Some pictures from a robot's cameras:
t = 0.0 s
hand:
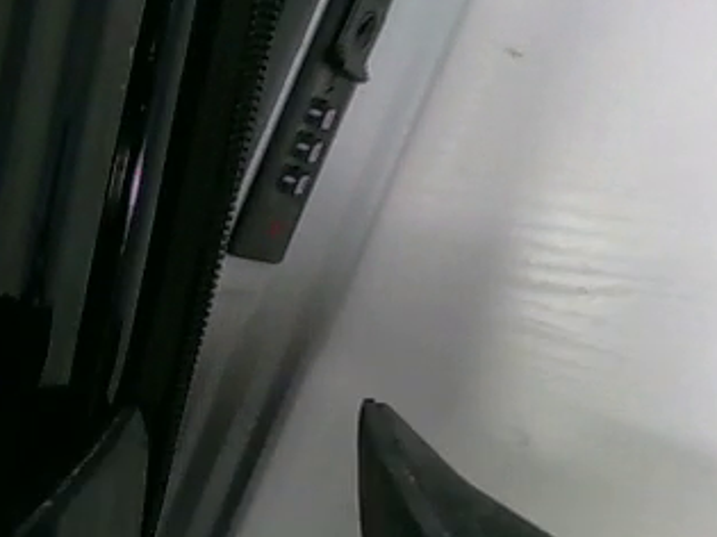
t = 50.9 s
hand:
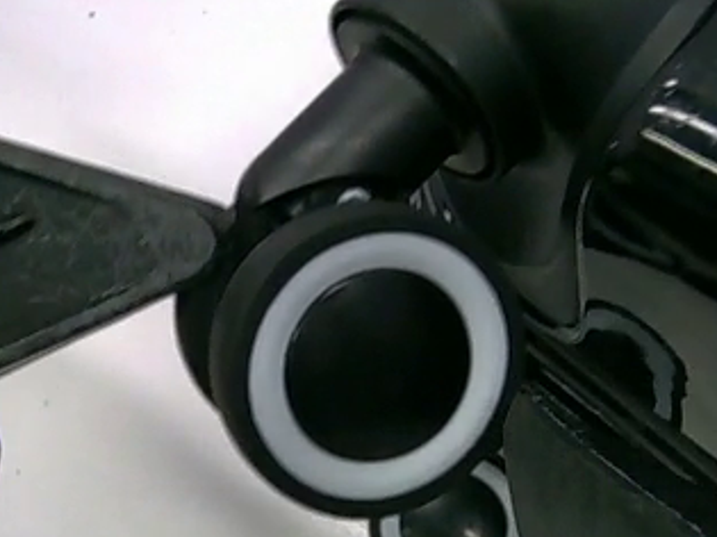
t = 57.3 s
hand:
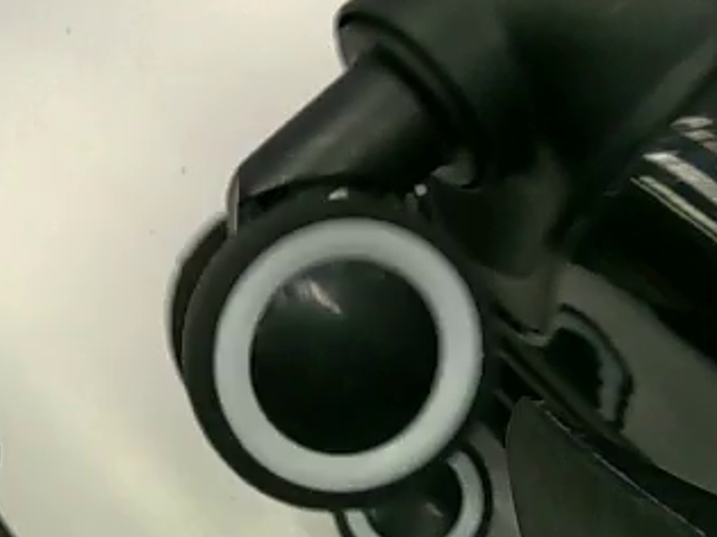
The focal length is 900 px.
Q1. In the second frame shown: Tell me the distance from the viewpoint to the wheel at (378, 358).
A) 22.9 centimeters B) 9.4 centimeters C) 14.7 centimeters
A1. C

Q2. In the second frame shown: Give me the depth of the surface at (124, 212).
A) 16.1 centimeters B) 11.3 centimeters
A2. A

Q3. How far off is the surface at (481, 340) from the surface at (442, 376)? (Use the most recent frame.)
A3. 0.9 centimeters

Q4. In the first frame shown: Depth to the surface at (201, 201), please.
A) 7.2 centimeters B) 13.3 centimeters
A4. B

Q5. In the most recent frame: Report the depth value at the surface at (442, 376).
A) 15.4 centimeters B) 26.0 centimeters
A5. A

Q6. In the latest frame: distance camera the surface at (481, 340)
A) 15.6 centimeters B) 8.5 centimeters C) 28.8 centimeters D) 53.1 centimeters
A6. A

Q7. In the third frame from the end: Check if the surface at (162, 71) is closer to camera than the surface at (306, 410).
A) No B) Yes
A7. B

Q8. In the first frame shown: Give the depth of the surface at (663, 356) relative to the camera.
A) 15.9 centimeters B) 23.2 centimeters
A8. B

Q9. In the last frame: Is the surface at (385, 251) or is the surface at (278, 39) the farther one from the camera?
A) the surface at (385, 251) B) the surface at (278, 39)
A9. B

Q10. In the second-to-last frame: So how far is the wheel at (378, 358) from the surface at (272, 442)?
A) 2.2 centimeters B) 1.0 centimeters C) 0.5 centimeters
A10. A

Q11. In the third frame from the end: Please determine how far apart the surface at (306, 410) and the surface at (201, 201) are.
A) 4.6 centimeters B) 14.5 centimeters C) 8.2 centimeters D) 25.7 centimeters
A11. B

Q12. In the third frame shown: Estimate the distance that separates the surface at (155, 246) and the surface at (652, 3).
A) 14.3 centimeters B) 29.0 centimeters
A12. B

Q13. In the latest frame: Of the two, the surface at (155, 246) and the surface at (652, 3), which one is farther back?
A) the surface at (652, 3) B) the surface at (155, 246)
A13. B

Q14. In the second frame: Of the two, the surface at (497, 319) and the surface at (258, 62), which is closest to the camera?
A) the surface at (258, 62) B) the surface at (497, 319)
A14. B

